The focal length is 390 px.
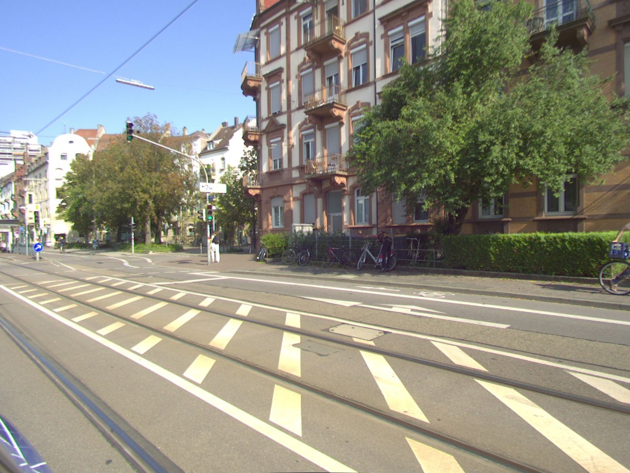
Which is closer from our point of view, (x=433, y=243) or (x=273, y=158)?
(x=433, y=243)

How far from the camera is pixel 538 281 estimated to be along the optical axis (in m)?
10.4

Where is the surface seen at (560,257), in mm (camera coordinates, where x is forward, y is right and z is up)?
(10067, 6315, -538)

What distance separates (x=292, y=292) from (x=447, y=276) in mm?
5230

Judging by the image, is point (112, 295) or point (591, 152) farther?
point (112, 295)

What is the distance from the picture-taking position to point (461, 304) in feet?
26.8

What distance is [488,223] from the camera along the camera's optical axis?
1633 centimetres

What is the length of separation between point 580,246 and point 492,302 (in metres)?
3.42

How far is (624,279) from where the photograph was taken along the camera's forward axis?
26.7 feet

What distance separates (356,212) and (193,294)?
42.9ft

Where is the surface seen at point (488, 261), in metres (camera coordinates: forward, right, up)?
(11.50, 5.11, -0.72)

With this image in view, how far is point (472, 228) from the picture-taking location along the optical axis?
662 inches

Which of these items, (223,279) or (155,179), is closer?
(223,279)

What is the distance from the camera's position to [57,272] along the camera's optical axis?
59.6 feet

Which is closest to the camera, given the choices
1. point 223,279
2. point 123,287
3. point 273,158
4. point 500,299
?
point 500,299

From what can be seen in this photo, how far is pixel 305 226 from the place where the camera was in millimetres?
22357

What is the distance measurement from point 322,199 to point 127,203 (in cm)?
2323

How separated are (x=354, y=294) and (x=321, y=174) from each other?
12.7 meters

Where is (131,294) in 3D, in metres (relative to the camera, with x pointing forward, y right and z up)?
(10.84, -5.05, -1.54)

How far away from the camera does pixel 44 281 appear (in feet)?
47.9

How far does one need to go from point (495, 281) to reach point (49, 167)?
8210cm

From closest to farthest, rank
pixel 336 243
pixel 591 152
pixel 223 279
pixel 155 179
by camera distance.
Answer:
pixel 591 152 < pixel 223 279 < pixel 336 243 < pixel 155 179

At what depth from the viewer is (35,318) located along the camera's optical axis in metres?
7.62
